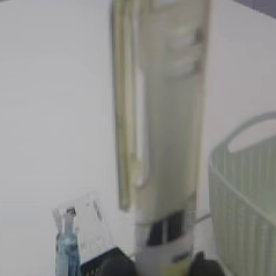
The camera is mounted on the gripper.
what depth is the upright pen at (162, 171) at Answer: 0.093 meters
What's the camera's distance to the spot at (30, 240)? Answer: 0.492 meters
If you measured straight from the spot at (70, 221) to the upright pen at (162, 171) with a ruler, what would you get? Answer: 0.222 meters
I want to know how far the spot at (84, 23) is from the camera. Answer: 0.914 meters
The spot at (235, 49) or the spot at (70, 221), which one's closer? Answer: the spot at (70, 221)
